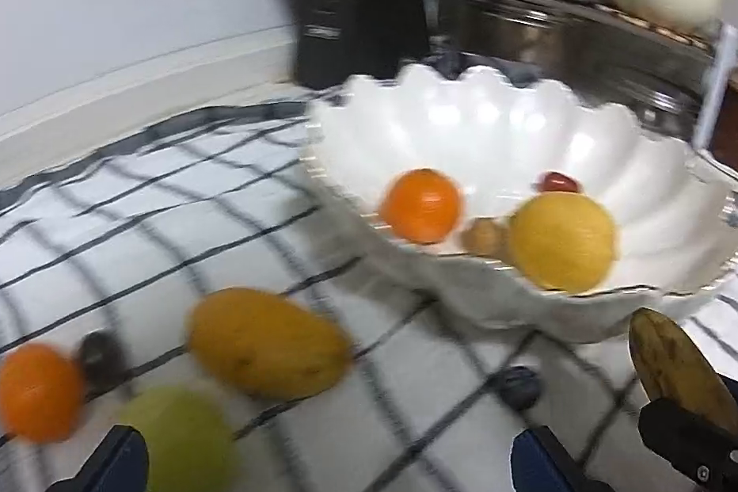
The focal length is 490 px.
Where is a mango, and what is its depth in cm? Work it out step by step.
Position in the image: (257, 342)
Edge pixels: (192, 309), (337, 382)
Size in the image = sqrt((337 - 192)^2 + (382 - 309)^2) = 162 px
Actual size: about 7.3 cm
Depth = focal length * actual size / size in the image = 490 * 7.3 / 162 = 22.1 cm
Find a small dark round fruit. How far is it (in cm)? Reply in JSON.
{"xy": [99, 356], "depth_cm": 20.8}
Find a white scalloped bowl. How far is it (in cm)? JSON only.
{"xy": [491, 135], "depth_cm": 37.2}
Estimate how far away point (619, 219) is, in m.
0.313
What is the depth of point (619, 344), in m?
0.239
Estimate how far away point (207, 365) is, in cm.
20.9
